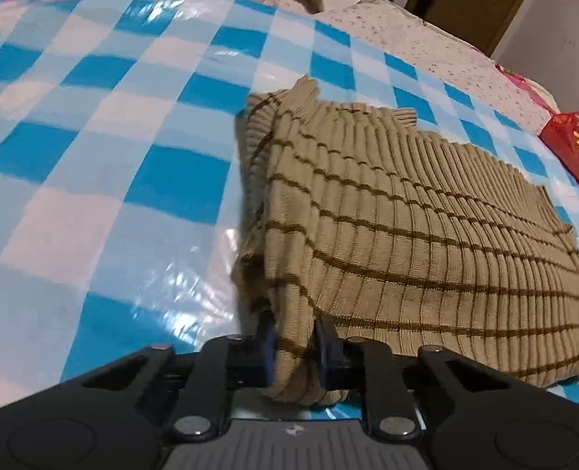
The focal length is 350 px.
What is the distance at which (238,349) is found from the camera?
0.10 metres

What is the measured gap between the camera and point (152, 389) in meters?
0.07

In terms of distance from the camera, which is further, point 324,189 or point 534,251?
point 534,251

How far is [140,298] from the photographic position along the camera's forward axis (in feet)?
0.49

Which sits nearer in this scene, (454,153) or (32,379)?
(32,379)

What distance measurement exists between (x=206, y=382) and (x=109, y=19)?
15.13 inches

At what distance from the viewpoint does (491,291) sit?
0.17m

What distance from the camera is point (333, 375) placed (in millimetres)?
96

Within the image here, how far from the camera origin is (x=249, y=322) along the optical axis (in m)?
0.16

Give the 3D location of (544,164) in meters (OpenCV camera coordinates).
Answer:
(0.399, -0.113, 0.433)

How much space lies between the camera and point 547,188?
1.317ft

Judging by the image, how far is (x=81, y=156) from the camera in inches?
7.39

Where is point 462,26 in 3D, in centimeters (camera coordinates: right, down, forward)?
(134.7, -164.7, 213.3)

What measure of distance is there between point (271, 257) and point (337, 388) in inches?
2.48

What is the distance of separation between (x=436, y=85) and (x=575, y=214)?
0.28 meters

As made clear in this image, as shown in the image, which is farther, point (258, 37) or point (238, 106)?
point (258, 37)

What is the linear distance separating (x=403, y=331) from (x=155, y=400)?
123 mm

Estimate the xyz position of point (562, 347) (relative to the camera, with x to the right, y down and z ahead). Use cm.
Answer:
(19.5, 8.0, 18.2)

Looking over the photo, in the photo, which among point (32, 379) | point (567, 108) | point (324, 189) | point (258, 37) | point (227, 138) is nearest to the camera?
point (32, 379)

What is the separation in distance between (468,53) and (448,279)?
1015 millimetres

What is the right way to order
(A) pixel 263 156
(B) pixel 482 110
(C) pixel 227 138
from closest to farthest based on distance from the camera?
(A) pixel 263 156
(C) pixel 227 138
(B) pixel 482 110

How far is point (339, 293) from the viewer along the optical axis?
15.7 cm
